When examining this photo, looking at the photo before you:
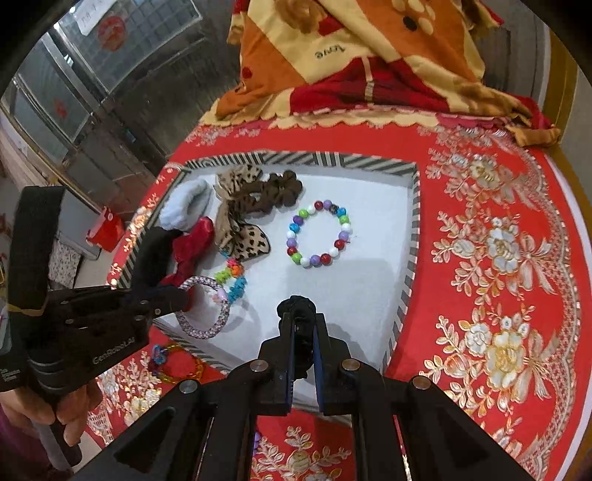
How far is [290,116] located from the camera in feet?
1.105

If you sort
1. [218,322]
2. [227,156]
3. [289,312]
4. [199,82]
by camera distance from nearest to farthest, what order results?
[289,312]
[218,322]
[227,156]
[199,82]

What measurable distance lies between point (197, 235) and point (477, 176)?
335 mm

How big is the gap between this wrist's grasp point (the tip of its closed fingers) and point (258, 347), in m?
0.080

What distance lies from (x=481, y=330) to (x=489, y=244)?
8.6 centimetres

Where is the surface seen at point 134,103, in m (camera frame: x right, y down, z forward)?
(-0.715, -0.696, 0.611)

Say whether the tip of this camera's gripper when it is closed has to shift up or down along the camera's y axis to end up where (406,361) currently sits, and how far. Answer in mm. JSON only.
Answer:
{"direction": "down", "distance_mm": 42}

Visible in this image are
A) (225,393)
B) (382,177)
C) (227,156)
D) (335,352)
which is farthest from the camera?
(227,156)

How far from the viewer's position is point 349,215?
8.60 inches

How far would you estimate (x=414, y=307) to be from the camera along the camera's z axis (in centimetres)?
16.9

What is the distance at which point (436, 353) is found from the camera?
0.148 meters

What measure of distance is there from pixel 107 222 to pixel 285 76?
7.621ft

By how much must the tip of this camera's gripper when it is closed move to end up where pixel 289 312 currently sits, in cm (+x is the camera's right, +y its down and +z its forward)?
(-0.6, -0.9, -0.6)

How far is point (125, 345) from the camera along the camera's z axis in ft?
0.312

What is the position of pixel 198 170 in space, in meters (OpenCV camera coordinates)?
(-0.158, -0.146, 0.316)

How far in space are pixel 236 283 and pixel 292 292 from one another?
2.20 inches

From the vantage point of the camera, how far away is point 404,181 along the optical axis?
20.6cm

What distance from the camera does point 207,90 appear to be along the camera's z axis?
58.0 centimetres

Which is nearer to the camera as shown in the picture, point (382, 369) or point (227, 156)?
point (382, 369)

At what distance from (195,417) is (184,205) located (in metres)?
0.245

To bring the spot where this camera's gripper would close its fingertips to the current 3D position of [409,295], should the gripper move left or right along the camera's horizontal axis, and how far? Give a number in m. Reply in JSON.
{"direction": "right", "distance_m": 0.072}

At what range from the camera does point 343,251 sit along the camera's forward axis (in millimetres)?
205

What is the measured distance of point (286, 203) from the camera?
0.776ft

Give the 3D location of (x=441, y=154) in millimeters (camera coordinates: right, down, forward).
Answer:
(183, -138, 226)

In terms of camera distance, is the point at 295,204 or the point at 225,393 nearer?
the point at 225,393

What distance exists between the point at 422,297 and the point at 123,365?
1.228 ft
